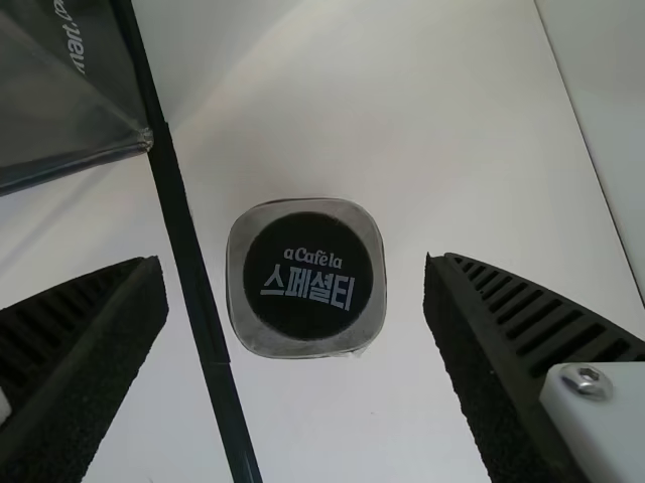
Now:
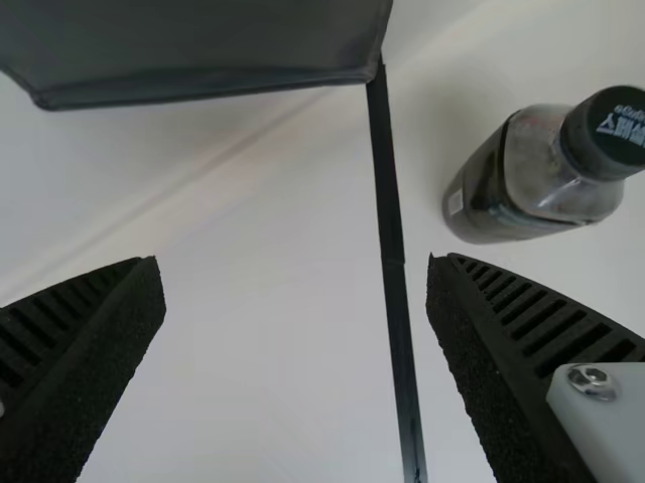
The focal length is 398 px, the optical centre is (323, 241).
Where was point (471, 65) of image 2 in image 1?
[273, 102]
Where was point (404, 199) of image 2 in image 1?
[217, 284]
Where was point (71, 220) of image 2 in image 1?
out of view
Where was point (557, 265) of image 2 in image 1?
[408, 323]
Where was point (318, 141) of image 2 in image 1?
[103, 234]
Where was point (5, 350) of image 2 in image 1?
on the gripper
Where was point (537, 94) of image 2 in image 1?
[356, 122]
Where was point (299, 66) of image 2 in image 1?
[45, 155]
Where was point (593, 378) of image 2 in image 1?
on the gripper
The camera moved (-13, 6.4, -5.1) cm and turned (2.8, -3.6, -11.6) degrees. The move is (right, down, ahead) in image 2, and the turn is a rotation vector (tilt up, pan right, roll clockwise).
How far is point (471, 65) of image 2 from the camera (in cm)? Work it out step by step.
Match in image 1: (273, 102)
Lens distortion: small
Without the rotation = (273, 102) rotated by (-2.8, 3.6, 11.6) degrees = (325, 119)
Parallax in x = 325 − 471 = -146 px
Pixels from centre = 325 − 323 = 2 px
Depth = (focal length × move right − pixels from centre × move ahead) / parallax = (398 × (-13) − 2 × (-5.1)) / (-146) = (-5174 − (-10.2)) / (-146) = -5163.8 / (-146) = 35.4 cm
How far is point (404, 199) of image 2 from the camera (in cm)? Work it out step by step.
Match in image 1: (217, 284)
Lens distortion: small
Without the rotation = (217, 284) rotated by (-2.8, 3.6, 11.6) degrees = (234, 283)
Parallax in x = 234 − 404 = -170 px
Pixels from centre = 234 − 323 = -89 px
Depth = (focal length × move right − pixels from centre × move ahead) / parallax = (398 × (-13) − (-89) × (-5.1)) / (-170) = (-5174 − 453.9) / (-170) = -5627.9 / (-170) = 33.1 cm
